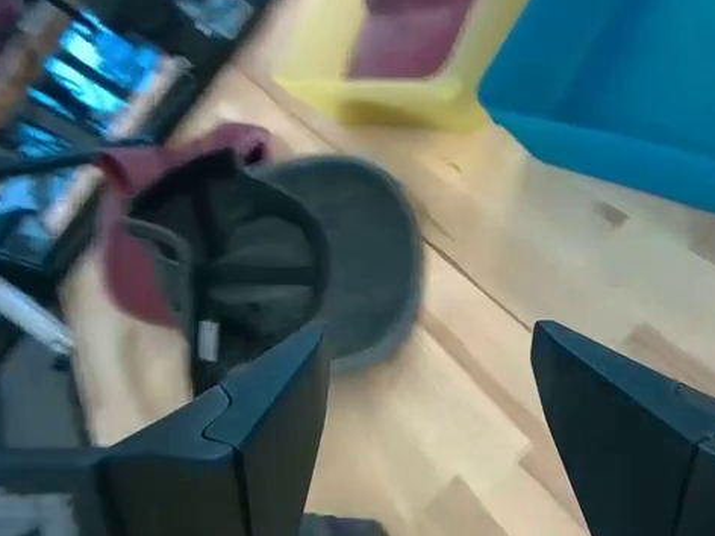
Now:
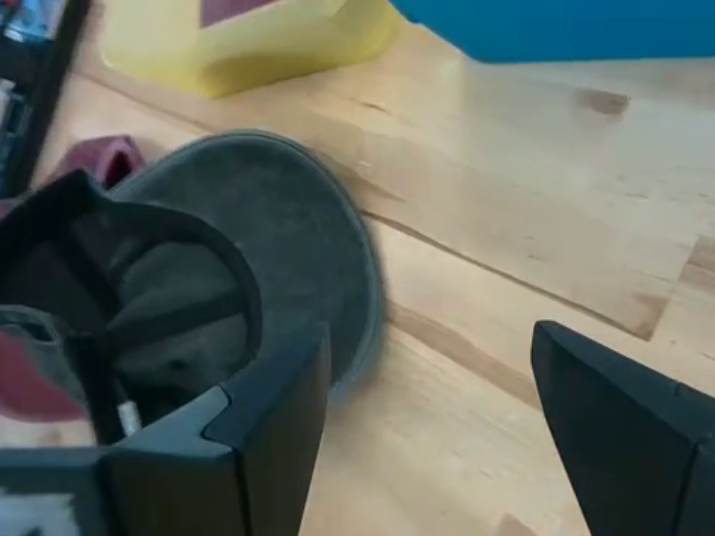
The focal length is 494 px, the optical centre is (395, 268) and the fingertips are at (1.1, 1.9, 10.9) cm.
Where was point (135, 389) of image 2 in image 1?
[220, 314]
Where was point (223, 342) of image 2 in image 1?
[292, 301]
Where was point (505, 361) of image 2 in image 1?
[488, 368]
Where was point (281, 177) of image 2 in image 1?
[373, 197]
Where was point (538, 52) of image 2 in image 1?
[577, 167]
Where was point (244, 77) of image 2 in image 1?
[370, 117]
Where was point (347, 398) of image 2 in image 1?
[371, 366]
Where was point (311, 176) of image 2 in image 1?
[395, 202]
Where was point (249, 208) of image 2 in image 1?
[343, 211]
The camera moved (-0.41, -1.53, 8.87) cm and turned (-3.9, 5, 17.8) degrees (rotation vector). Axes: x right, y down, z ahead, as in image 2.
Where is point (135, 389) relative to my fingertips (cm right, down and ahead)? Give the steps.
Match in image 1: (220, 314)
Lens distortion: small
Corrected for the turn = (220, 314) rotated by (3.9, -5, -17.8) degrees = (190, 341)
Disparity in x = 190 - 135 = 55 px
Pixels from centre = 190 - 395 = -205 px
Depth = (focal length * move right - pixels from centre * move ahead) / disparity = (494 * (-0.41) - (-205) * 8.87) / 55 = (-202.54 - (-1818.35)) / 55 = 1615.81 / 55 = 29.4 cm
Right of the camera ~ -15.6 cm
Down from the camera ~ 7.3 cm
Offset = (right, down, depth) - fingertips = (-15.6, 7.3, 29.4) - (1.1, 1.9, 10.9) = (-16.7, 5.4, 18.5) cm
Between the fingers? no
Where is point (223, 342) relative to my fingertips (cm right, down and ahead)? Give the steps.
Match in image 1: (292, 301)
Lens distortion: small
Corrected for the turn = (292, 301) rotated by (3.9, -5, -17.8) degrees = (258, 305)
Disparity in y = 305 - 342 = -37 px
Pixels from centre = 305 - 268 = 37 px
Depth = (focal length * move down - pixels from centre * move ahead) / disparity = (494 * (-1.53) - 37 * 8.87) / (-37) = (-755.82 - 328.19) / (-37) = -1084.01 / (-37) = 29.3 cm
Right of the camera = (x - centre x) * depth / focal length = (223 - 395) * 29.3 / 494 = -10.2 cm
Down from the camera = (y - centre y) * depth / focal length = (342 - 268) * 29.3 / 494 = 4.4 cm
Offset = (right, down, depth) - fingertips = (-10.2, 4.4, 29.3) - (1.1, 1.9, 10.9) = (-11.3, 2.5, 18.4) cm
Between the fingers? no
